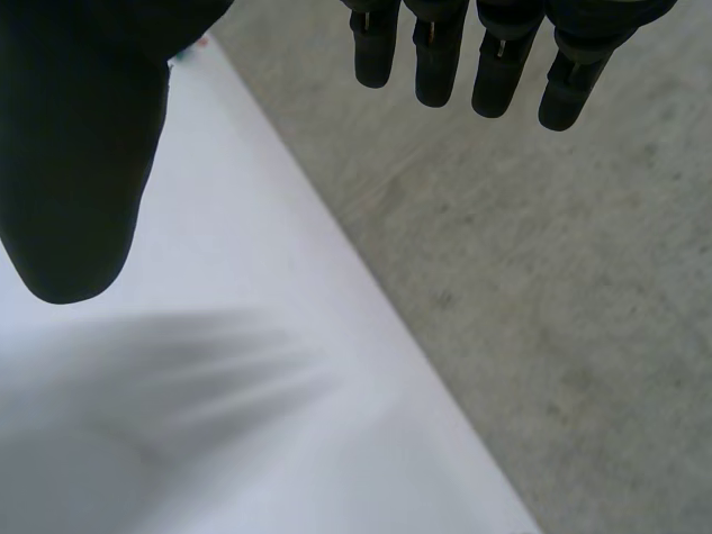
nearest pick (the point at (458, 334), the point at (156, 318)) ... The point at (156, 318).
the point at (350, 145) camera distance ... 72.4 cm.
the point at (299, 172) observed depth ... 73.0 cm.
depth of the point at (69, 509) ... 15.6 cm.
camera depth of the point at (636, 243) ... 56.5 cm.
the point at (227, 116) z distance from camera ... 59.5 cm.
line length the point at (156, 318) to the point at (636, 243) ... 57.0 cm.
